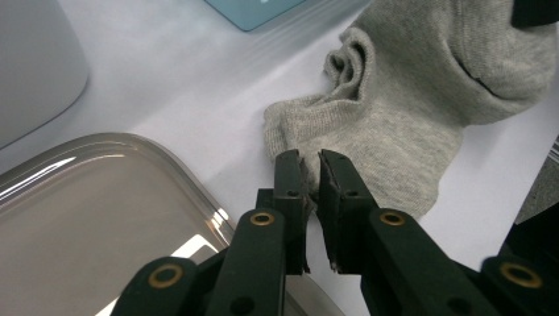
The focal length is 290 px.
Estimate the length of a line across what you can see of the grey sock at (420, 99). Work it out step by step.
Real size ≈ 7.4 cm
Endpoints: (348, 28), (460, 138)
Size in pixels = sqrt((460 - 348)^2 + (138 - 28)^2) = 157 px
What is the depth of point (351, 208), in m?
0.063
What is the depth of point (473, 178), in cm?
14.1
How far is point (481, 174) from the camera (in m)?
0.143
